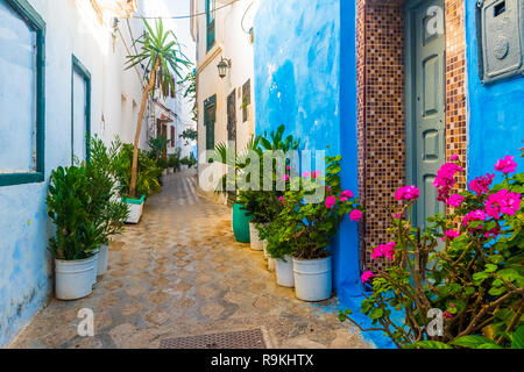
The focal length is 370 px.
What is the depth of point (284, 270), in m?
3.680
